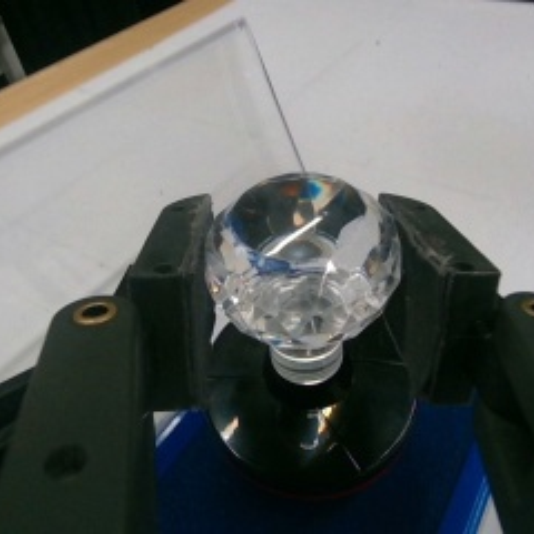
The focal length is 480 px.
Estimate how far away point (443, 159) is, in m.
0.25
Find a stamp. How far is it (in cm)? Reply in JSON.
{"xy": [303, 334], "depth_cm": 8.4}
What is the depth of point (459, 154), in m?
0.25
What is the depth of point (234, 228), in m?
0.09
